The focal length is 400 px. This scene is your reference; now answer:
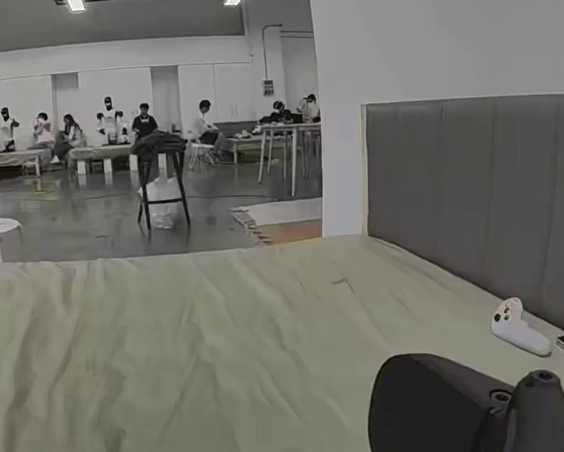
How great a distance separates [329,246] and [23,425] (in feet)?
2.920

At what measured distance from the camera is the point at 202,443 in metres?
0.421

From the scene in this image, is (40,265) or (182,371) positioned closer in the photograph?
(182,371)

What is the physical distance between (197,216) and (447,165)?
299.3cm

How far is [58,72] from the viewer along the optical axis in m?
6.028

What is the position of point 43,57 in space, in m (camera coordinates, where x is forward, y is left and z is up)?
(5.883, 4.134, 3.024)

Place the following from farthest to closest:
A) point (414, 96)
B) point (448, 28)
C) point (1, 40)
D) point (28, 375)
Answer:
point (1, 40)
point (414, 96)
point (448, 28)
point (28, 375)

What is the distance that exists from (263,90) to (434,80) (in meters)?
6.785

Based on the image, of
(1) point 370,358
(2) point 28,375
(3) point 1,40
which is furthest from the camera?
(3) point 1,40

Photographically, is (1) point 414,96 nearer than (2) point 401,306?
No

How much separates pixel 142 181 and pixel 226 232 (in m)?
0.778

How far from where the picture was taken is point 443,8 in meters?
0.874

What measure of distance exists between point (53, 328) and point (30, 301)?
0.141 m

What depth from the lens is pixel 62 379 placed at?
0.486m

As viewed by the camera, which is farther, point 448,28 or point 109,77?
point 109,77

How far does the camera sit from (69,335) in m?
0.606

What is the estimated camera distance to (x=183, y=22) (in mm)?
6779

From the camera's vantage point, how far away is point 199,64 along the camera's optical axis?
270.44 inches

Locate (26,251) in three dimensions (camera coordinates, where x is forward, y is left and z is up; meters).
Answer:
(2.487, 1.787, -0.230)

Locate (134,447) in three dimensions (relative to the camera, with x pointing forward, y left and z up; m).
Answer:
(0.396, 0.143, -0.254)

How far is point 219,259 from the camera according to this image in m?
1.041

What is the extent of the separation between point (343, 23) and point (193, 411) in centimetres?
130.6

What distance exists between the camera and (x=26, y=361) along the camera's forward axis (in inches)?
20.03
